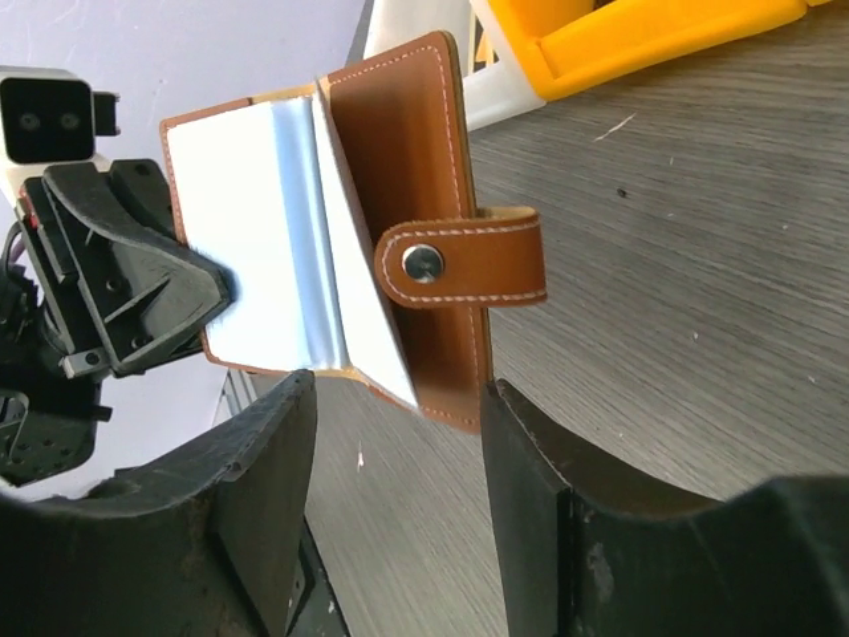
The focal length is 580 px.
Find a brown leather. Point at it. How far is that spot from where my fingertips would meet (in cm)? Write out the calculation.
Where the fingertips would meet: at (397, 385), depth ≈ 14.9 cm
Brown leather: at (490, 244), depth ≈ 12.9 cm
Forward = object depth - fingertip depth = 12.9 - 14.9 = -2.0 cm
Right of the fingertips ≈ 2.1 cm
Down from the fingertips ≈ -3.4 cm
Distance = sqrt(forward^2 + right^2 + down^2) = sqrt((-2.0)^2 + 2.1^2 + (-3.4)^2) = 4.5 cm
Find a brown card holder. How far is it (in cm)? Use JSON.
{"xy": [395, 105], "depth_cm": 15.0}
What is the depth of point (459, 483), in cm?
33.5
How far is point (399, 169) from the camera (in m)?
0.154
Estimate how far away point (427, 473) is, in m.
0.363
